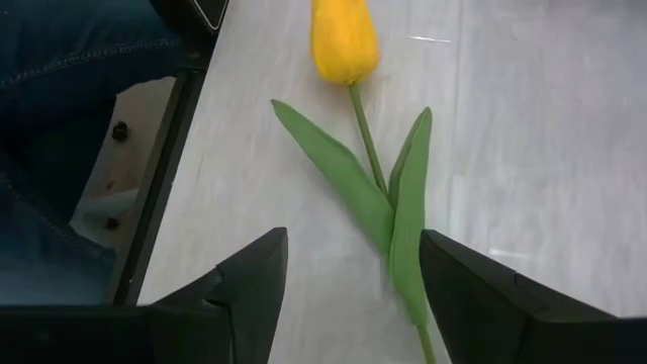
**Question:** Is the yellow tulip seen at (344, 44) within a radius of 20 centimeters around the gripper fingertips? True or false?
**Answer:** true

